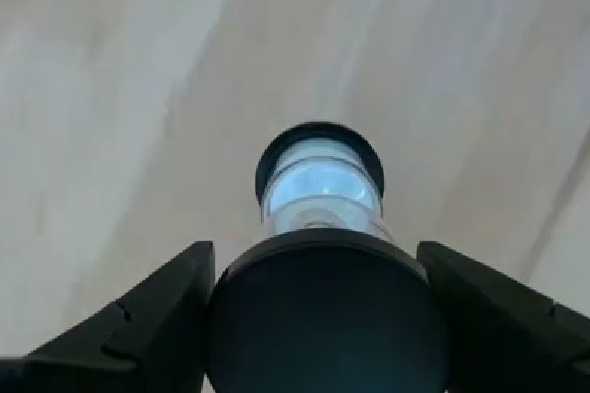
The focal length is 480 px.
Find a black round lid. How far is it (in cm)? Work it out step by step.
Location: (328, 340)
Edges: (206, 333), (446, 333)
Size in pixels = 446 - 206 = 240 px
Physical size: about 4.3 cm
Distance from the camera = focal length * physical size / size in pixels = 480 * 4.3 / 240 = 8.6 cm
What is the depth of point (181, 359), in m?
0.079
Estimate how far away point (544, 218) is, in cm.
23.1
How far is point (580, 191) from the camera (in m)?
0.230
